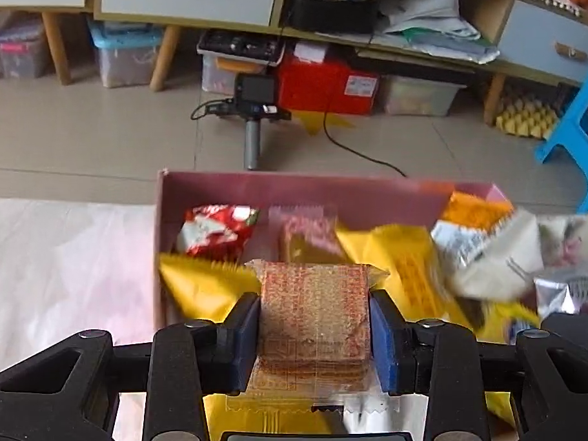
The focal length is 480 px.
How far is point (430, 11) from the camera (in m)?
1.07
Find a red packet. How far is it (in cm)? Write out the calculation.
Position in the image: (214, 230)
Edges: (182, 224), (250, 236)
Size in the image = sqrt((250 - 182)**2 + (236 - 224)**2) = 69 px
Real size ~ 4.0 cm
Depth = focal length * real size / size in the image = 480 * 4.0 / 69 = 27.8 cm
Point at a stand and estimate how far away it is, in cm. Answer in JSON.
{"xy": [253, 114], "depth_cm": 89.4}
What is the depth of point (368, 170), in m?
1.01
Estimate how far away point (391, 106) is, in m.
1.21
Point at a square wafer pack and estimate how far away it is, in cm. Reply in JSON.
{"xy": [314, 314], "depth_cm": 13.9}
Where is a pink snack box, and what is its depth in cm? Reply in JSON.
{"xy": [253, 185], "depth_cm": 31.0}
